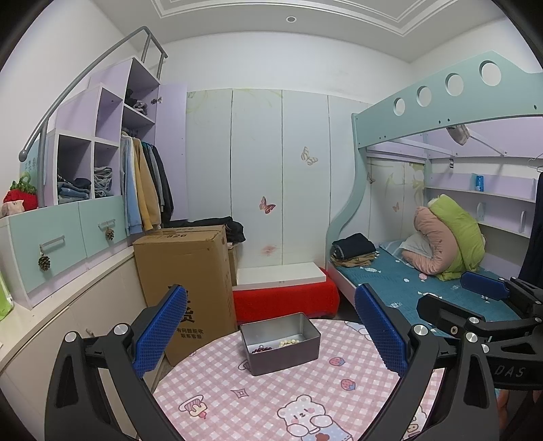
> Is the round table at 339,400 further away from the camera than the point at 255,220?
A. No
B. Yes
A
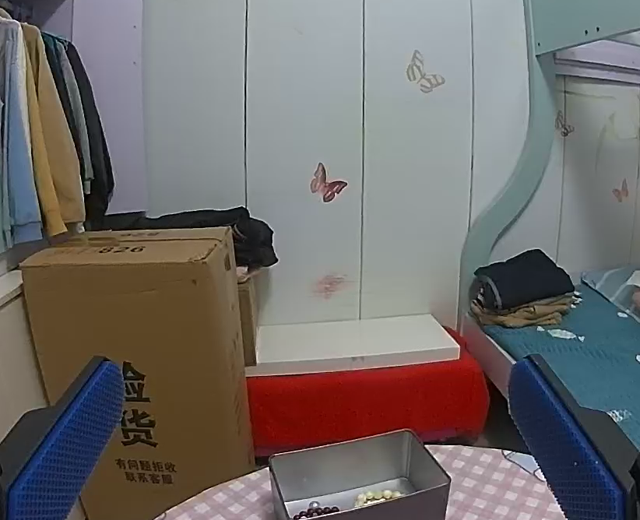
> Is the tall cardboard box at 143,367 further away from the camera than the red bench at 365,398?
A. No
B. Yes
A
